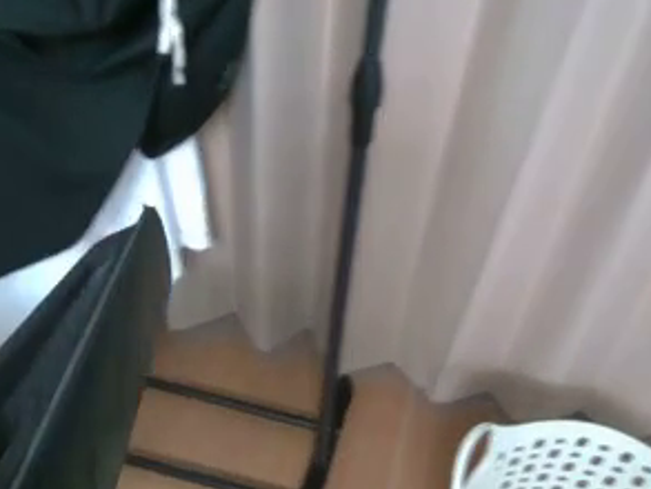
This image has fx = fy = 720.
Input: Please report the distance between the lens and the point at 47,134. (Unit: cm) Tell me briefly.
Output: The point at 47,134 is at a depth of 69.7 cm.
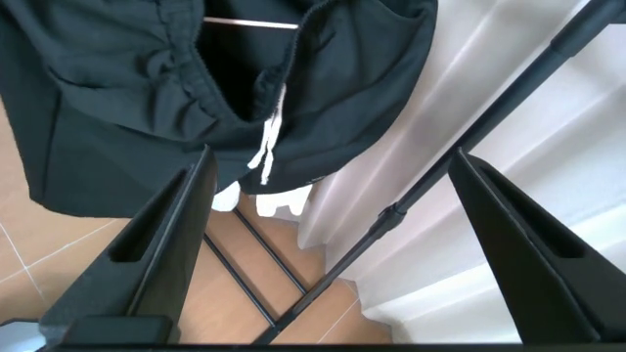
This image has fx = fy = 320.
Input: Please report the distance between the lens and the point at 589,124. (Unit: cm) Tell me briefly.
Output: The point at 589,124 is at a depth of 47.2 cm.
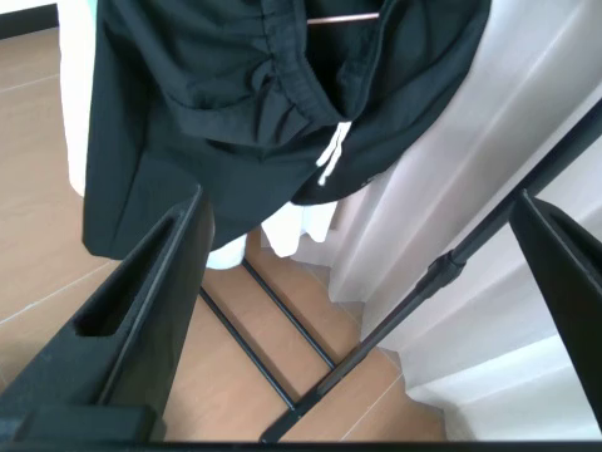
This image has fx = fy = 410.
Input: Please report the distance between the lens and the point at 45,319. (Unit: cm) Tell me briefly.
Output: The point at 45,319 is at a depth of 114.4 cm.
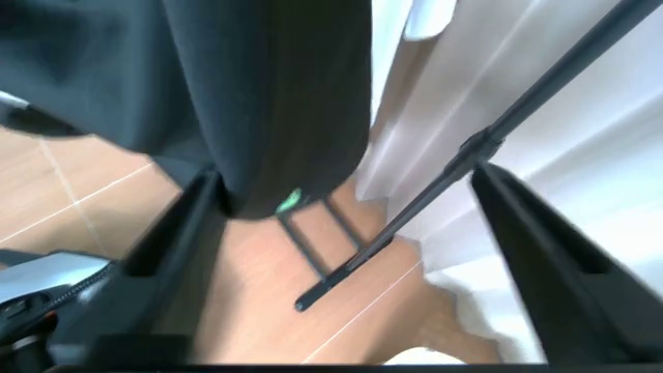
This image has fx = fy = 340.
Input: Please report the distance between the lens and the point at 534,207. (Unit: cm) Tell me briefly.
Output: The point at 534,207 is at a depth of 11.0 cm.
